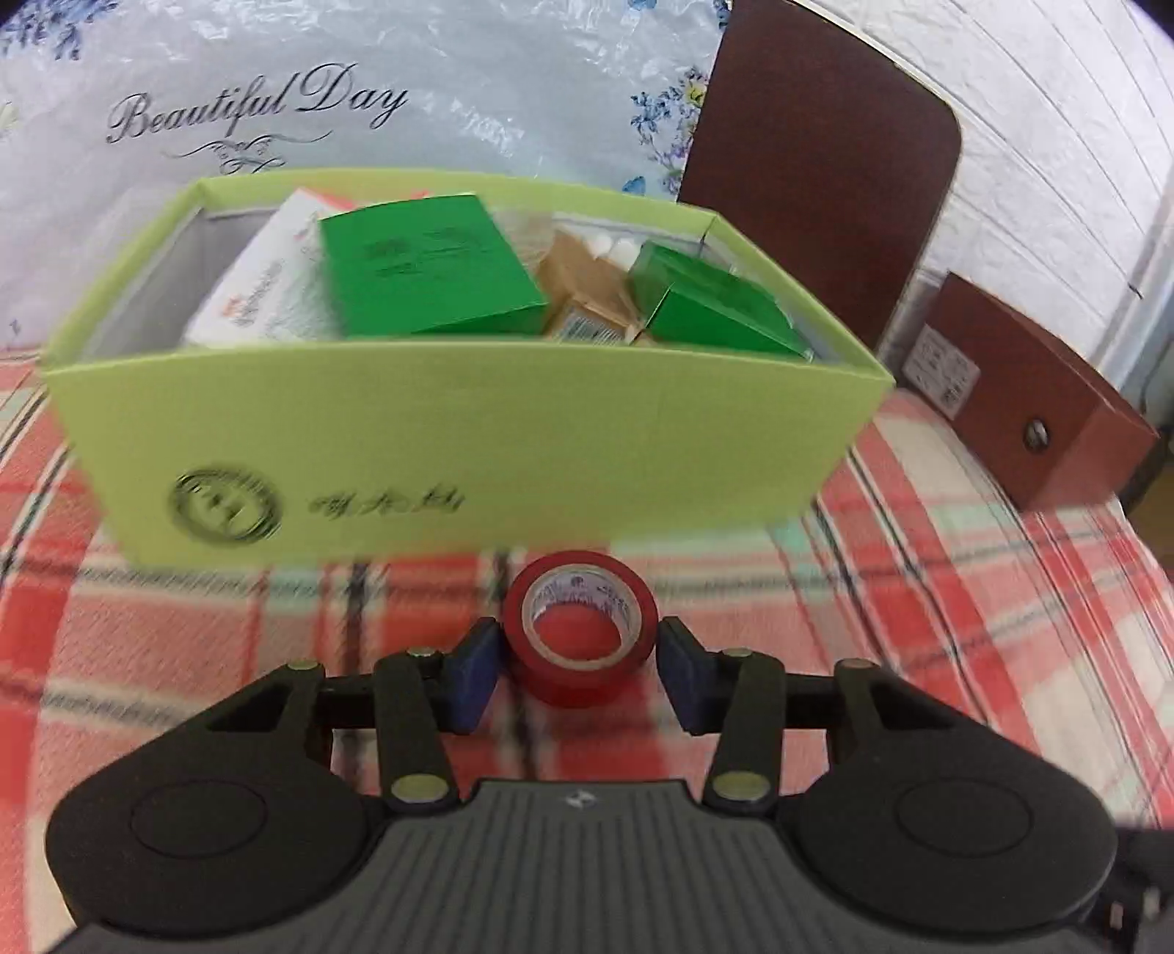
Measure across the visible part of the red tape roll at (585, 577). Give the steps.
Actual size ≈ 4.3 cm
Edge pixels: (508, 643), (657, 611)
Apparent size = √((657 - 508)² + (643 - 611)²) = 152 px
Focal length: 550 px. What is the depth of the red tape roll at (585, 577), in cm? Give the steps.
Depth = focal length · actual size / apparent size = 550 · 4.3 / 152 = 15.6 cm
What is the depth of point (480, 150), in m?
0.234
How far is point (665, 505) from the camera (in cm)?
20.0
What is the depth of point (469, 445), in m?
0.152
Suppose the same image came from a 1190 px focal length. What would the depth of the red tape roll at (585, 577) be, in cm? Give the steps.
Depth = focal length · actual size / apparent size = 1190 · 4.3 / 152 = 33.7 cm
